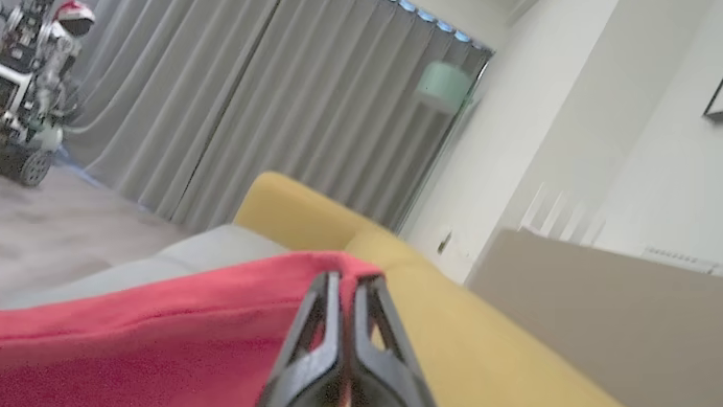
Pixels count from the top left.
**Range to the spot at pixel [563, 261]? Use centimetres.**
Around 114.4cm

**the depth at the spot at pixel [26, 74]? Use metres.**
Around 2.270m

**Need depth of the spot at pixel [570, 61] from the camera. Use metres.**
Around 1.791m

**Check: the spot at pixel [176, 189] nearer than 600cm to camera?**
Yes

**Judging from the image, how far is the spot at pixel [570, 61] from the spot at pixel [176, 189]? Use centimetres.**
Around 240.1cm

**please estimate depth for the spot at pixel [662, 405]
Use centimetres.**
Around 68.6cm

